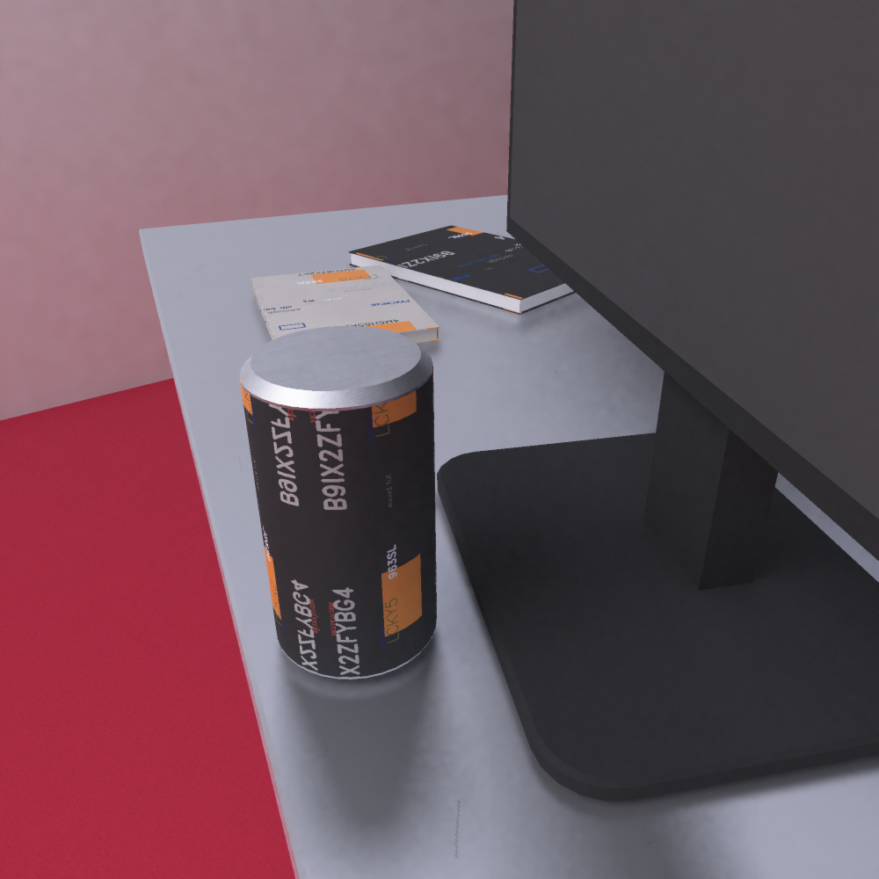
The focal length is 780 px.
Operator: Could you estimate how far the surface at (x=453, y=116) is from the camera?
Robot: 291.4cm
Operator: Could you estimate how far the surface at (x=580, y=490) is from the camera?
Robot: 39.7cm
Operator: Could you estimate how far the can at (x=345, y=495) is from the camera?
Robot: 25.4cm
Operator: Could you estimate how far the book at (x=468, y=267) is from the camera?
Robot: 73.8cm
